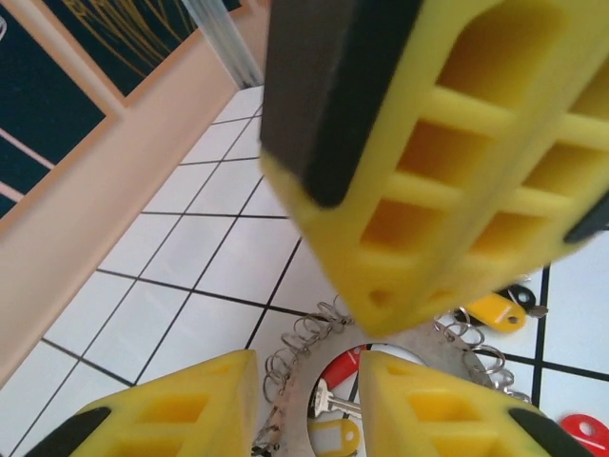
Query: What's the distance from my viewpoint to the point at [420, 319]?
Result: 6.6 cm
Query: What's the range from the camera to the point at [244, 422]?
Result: 8.2 cm
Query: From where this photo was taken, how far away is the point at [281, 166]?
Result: 5.3 cm
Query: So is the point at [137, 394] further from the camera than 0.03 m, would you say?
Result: Yes
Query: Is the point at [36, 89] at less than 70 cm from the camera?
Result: Yes
